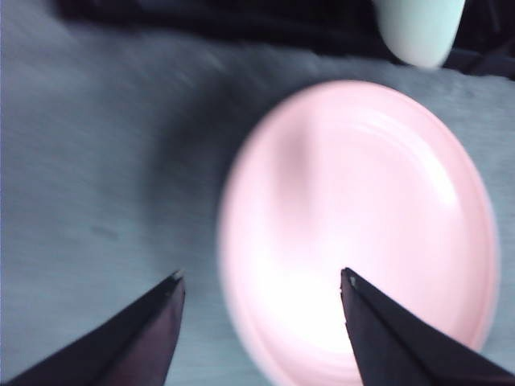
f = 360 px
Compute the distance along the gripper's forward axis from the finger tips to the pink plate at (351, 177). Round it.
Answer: Roughly 14 centimeters
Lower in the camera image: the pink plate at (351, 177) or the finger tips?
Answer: The finger tips
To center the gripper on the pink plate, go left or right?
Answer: Right
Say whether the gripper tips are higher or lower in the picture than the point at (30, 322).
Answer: Higher
